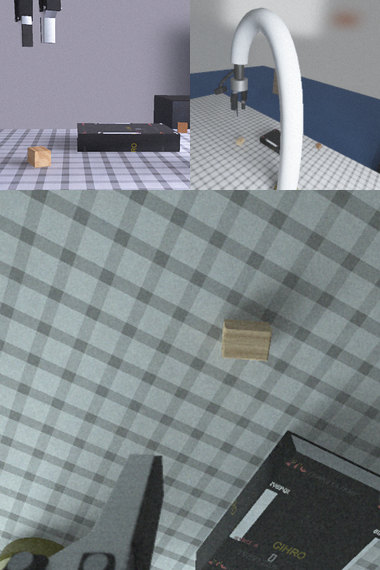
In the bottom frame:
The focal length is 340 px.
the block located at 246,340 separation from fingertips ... 148 mm
